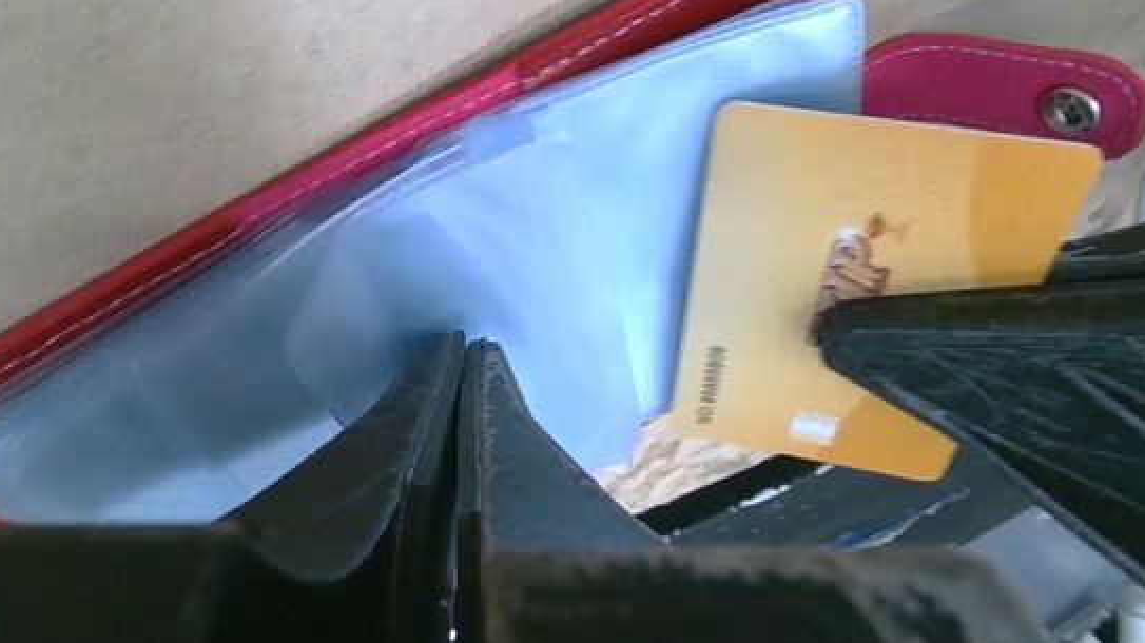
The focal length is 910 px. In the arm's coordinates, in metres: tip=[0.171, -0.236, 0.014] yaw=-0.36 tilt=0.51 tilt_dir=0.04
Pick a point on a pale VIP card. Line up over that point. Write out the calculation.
Pale VIP card: pixel (861, 207)
Spot straight below the gripper: (437, 315)
Gap right in the image ≈ 0.062 m
Gap up in the image ≈ 0.023 m
Image right, in the arm's axes = (cos(yaw), sin(yaw)) = (cos(-0.36), sin(-0.36)) = (0.936, -0.352)
Image up, in the arm's axes = (-sin(yaw), cos(yaw)) = (0.352, 0.936)
Move = gap right * image right + gap up * image up = 0.062 * (0.936, -0.352) + 0.023 * (0.352, 0.936) = (0.066, 0.000) m
Target = tip + move = (0.171, -0.236) + (0.066, 0.000) = (0.237, -0.236) m
Distance to move = sqrt(0.066^2 + 0.000^2) = 0.066 m
Lined up before moving (within 0.02 m)? 0.066 >= 0.02, so no
